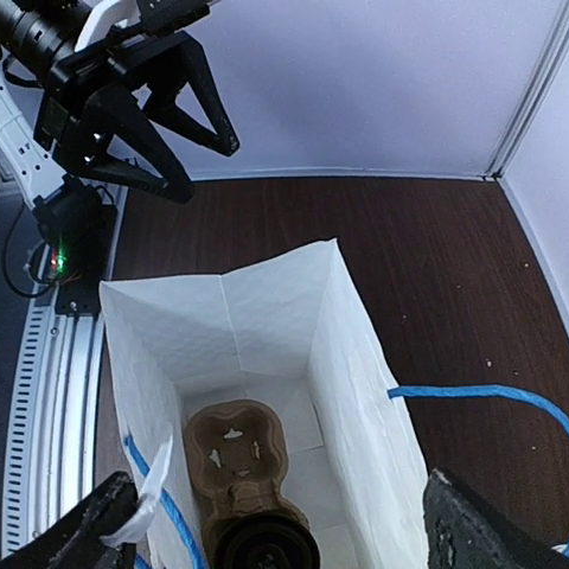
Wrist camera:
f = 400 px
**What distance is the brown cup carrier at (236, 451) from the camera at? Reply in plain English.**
Somewhere near 43.4 cm.

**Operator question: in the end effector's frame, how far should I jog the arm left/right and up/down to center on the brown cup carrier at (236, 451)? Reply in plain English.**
It's 4.7 cm to the left and 26.5 cm down in the gripper's frame.

